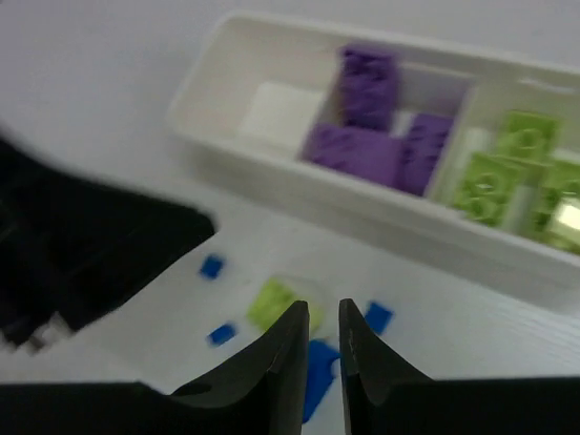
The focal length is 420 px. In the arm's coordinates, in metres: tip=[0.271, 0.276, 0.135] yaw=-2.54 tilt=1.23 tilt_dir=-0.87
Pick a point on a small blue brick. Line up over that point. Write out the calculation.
Small blue brick: at (379, 315)
Spot straight below the gripper: (381, 346)
Error right in the picture ≈ 0.001 m
Error up in the picture ≈ 0.017 m
Picture right, in the arm's axes = (cos(yaw), sin(yaw)) = (cos(-2.54), sin(-2.54)) = (-0.824, -0.566)
Picture up, in the arm's axes = (-sin(yaw), cos(yaw)) = (0.566, -0.824)
Move = error right · picture right + error up · picture up = 0.001 · (-0.824, -0.566) + 0.017 · (0.566, -0.824) = (0.009, -0.015) m
Target = tip + move = (0.271, 0.276) + (0.009, -0.015) = (0.280, 0.261) m
Distance to move = √(0.009² + (-0.015)²) = 0.017 m
Lined up to begin with (within 0.02 m)? 0.017 < 0.02, so yes
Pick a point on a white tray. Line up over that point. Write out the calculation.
White tray: at (250, 100)
Spot straight below the gripper: (381, 346)
Error right in the picture ≈ -0.091 m
Error up in the picture ≈ 0.190 m
Picture right, in the arm's axes = (cos(yaw), sin(yaw)) = (cos(-2.54), sin(-2.54)) = (-0.824, -0.566)
Picture up, in the arm's axes = (-sin(yaw), cos(yaw)) = (0.566, -0.824)
Move = error right · picture right + error up · picture up = -0.091 · (-0.824, -0.566) + 0.190 · (0.566, -0.824) = (0.183, -0.105) m
Target = tip + move = (0.271, 0.276) + (0.183, -0.105) = (0.454, 0.171) m
Distance to move = √(0.183² + (-0.105)²) = 0.211 m
Lined up to begin with (within 0.02 m)? 0.211 ≥ 0.02, so no
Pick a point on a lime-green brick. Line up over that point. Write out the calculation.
Lime-green brick: at (491, 179)
Spot straight below the gripper: (381, 346)
Error right in the picture ≈ 0.073 m
Error up in the picture ≈ 0.087 m
Picture right, in the arm's axes = (cos(yaw), sin(yaw)) = (cos(-2.54), sin(-2.54)) = (-0.824, -0.566)
Picture up, in the arm's axes = (-sin(yaw), cos(yaw)) = (0.566, -0.824)
Move = error right · picture right + error up · picture up = 0.073 · (-0.824, -0.566) + 0.087 · (0.566, -0.824) = (-0.011, -0.113) m
Target = tip + move = (0.271, 0.276) + (-0.011, -0.113) = (0.260, 0.163) m
Distance to move = √((-0.011)² + (-0.113)²) = 0.114 m
Lined up to begin with (within 0.02 m)? 0.114 ≥ 0.02, so no
